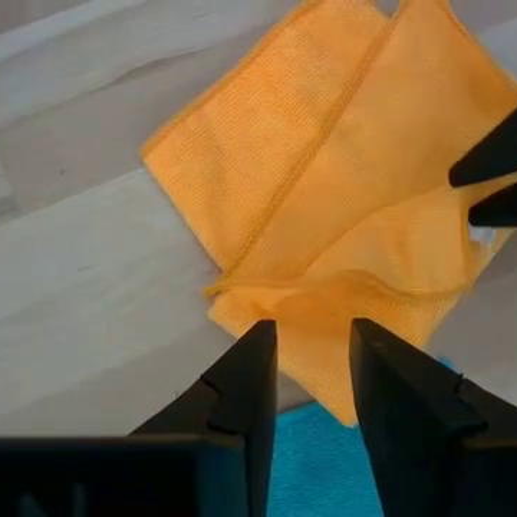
**Question:** Are you pointing at the orange towel at (300,160) closely enough that the miss is under 3.4 centimetres? Reply YES or NO.
**Answer:** YES

**Question:** How far is it, along the gripper's heading, from the fingertips to the orange towel at (300,160)?
**Answer:** 16.6 centimetres

